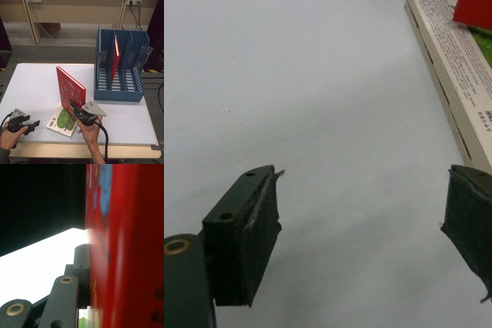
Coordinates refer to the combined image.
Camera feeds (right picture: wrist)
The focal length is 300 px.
Order the spot at (358,174) and the spot at (462,219) by distance to the camera: which is closest? Answer in a sentence.
Pretty sure it's the spot at (462,219).

In this picture, how far from the camera is the spot at (480,297)? Tell me briefly.
Maybe 0.118 meters.

Which is nearer in depth, the spot at (474,92) or the spot at (433,36)? Answer in a sentence.
I'd say the spot at (474,92).

camera to the spot at (233,130) distance pls
Tell me briefly.
Estimated at 0.148 meters.

How far away from the viewer does the spot at (233,95) sit? Answer in a sentence.
The camera is 0.160 meters from the spot at (233,95).

How far apart, point to point, are the spot at (462,219) and the spot at (433,36)? Tell me briefly.
About 0.150 meters apart.

distance from the spot at (480,297) to the spot at (233,95)? Tell me briefly.
Best guess: 0.151 meters.

